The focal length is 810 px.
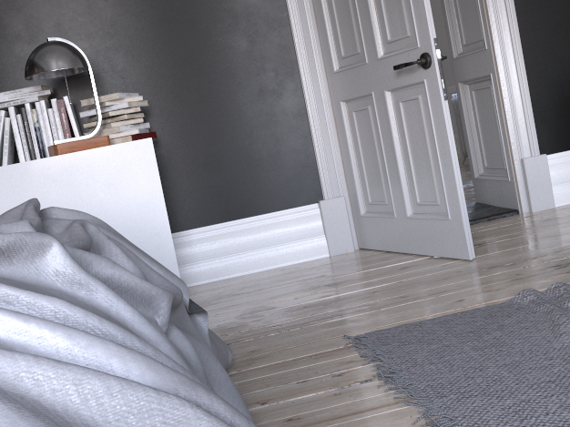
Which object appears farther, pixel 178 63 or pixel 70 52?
pixel 178 63

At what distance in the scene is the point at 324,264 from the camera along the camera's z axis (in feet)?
15.1

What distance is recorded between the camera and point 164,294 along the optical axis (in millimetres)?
1905

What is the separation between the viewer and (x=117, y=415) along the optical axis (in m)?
1.00

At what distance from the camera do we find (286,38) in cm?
475

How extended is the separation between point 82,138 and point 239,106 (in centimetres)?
104

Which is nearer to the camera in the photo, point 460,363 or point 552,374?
point 552,374

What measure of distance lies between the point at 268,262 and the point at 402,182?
97cm

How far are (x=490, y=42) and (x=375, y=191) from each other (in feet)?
4.13

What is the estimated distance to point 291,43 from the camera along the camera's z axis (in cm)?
475

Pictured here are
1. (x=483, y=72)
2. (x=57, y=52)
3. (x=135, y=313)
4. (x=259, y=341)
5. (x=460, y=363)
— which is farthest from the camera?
(x=483, y=72)

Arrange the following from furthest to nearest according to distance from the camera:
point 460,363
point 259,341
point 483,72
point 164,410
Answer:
1. point 483,72
2. point 259,341
3. point 460,363
4. point 164,410

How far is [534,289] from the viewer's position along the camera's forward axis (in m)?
3.20

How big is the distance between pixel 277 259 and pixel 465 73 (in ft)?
6.18

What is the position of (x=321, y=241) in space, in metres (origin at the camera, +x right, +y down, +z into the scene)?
(0.22, 0.17, 4.83)

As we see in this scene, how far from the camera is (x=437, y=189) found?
4075 millimetres

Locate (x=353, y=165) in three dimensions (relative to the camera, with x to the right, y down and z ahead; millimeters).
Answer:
(403, -284, 4752)

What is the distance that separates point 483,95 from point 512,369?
3.34 m

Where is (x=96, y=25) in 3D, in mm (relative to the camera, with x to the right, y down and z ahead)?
(-1075, -1072, 4555)

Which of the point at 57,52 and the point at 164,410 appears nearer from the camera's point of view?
the point at 164,410

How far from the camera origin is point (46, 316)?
1.22m

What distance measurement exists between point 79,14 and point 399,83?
1858mm

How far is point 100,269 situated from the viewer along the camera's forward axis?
1787mm
